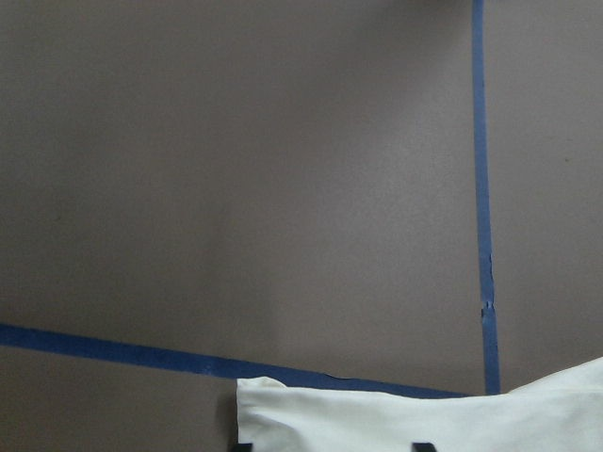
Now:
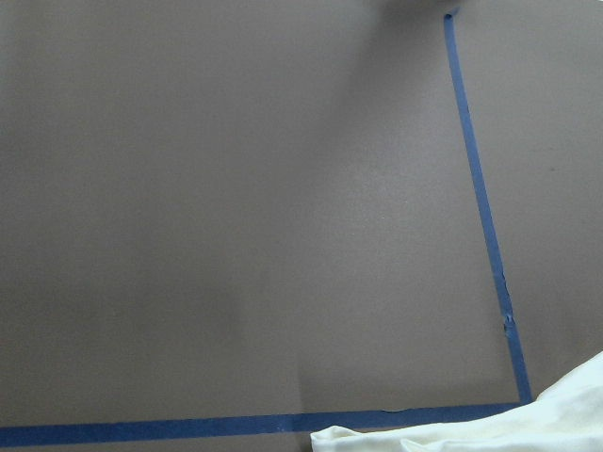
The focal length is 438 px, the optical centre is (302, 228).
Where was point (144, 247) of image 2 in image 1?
[102, 159]
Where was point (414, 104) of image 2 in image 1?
[423, 70]
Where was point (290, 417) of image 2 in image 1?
[220, 360]
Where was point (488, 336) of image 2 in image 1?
[461, 319]
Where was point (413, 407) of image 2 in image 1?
[360, 377]
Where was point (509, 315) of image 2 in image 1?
[489, 302]
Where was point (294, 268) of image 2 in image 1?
[258, 209]
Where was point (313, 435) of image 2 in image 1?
[240, 381]
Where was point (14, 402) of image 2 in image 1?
out of view
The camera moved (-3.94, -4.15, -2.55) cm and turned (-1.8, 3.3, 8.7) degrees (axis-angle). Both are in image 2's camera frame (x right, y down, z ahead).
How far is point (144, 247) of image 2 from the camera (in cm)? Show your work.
Match in image 1: (102, 159)
Lens distortion: small
With the camera's turn undone = (102, 159) rotated by (1.8, -3.3, -8.7) degrees = (60, 177)
Disparity in x = 60 - 144 = -84 px
Pixels from centre = 60 - 302 = -242 px
Depth = (focal length × move right - pixels from centre × move ahead) / disparity = (438 × (-3.94) - (-242) × (-2.55)) / (-84) = (-1725.72 - 617.1) / (-84) = -2342.82 / (-84) = 27.9 cm
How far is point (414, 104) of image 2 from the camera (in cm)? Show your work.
Match in image 1: (423, 70)
Lens distortion: small
With the camera's turn undone = (423, 70) rotated by (1.8, -3.3, -8.7) degrees = (372, 42)
Disparity in y = 42 - 104 = -62 px
Pixels from centre = 42 - 228 = -186 px
Depth = (focal length × move down - pixels from centre × move ahead) / disparity = (438 × (-4.15) - (-186) × (-2.55)) / (-62) = (-1817.7 - 474.3) / (-62) = -2292 / (-62) = 37.0 cm
